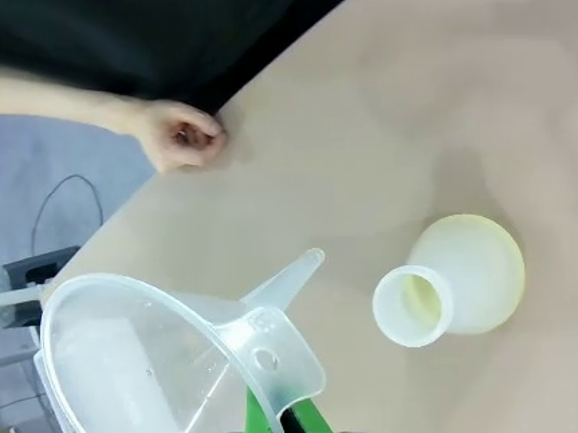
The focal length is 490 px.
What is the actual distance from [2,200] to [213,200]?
8.733 ft

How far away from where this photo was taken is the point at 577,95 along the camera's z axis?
0.350 metres

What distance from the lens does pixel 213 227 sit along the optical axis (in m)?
0.565

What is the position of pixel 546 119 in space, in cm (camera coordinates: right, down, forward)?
(21.6, -8.5, 36.6)

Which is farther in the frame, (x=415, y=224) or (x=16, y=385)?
(x=16, y=385)

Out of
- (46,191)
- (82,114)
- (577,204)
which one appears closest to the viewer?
(577,204)

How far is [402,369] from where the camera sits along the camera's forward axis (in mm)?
445

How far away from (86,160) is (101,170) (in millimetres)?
136

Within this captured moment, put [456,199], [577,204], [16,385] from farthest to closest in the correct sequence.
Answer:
[16,385] > [456,199] > [577,204]

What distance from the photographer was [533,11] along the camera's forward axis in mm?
364

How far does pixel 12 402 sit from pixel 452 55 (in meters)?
3.243

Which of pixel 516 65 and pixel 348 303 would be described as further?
pixel 348 303

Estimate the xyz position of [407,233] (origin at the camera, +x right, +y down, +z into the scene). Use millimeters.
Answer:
(109, 15, 440)

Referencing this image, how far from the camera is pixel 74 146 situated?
7.091ft

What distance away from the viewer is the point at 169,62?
1.651ft

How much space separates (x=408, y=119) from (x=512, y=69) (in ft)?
0.354

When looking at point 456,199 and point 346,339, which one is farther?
point 346,339

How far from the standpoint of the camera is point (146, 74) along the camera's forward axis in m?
0.507

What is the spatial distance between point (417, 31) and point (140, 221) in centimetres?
42.5

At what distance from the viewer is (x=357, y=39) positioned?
0.456 metres

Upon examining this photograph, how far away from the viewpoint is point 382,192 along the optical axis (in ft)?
1.481

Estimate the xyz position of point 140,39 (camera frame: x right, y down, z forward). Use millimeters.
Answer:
(-149, -184, 461)

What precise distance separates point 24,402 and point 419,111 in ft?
9.954
